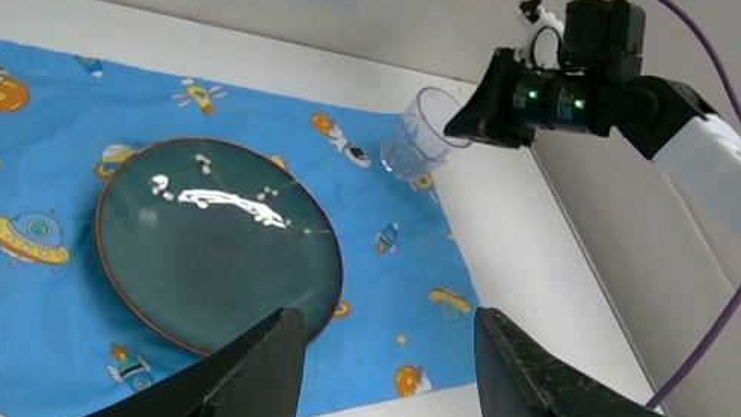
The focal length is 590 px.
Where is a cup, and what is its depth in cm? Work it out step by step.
Position in the image: (420, 147)
Edge pixels: (382, 161), (459, 107)
Apparent size = √((459 - 382)² + (161 - 107)²) = 94 px
True size ≈ 11.2 cm
Distance from the camera = focal length × true size / apparent size = 590 × 11.2 / 94 = 70.3 cm
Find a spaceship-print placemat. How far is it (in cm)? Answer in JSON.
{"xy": [33, 342], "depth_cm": 39.5}
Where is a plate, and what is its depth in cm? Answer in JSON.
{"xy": [215, 240], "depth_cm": 51.3}
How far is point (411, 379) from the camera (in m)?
0.580
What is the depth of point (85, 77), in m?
0.521
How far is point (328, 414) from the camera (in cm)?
50.6
